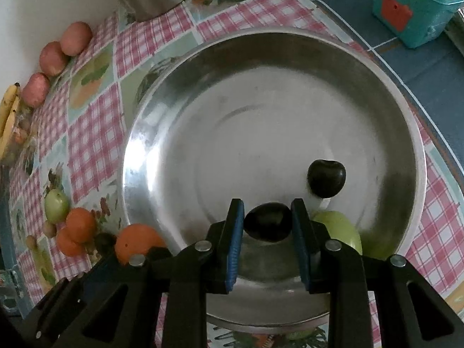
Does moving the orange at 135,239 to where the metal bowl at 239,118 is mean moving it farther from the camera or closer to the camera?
Farther

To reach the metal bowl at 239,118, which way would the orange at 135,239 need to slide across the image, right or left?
Right

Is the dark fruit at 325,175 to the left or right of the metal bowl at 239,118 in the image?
Right

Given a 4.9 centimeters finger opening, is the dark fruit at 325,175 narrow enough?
Yes

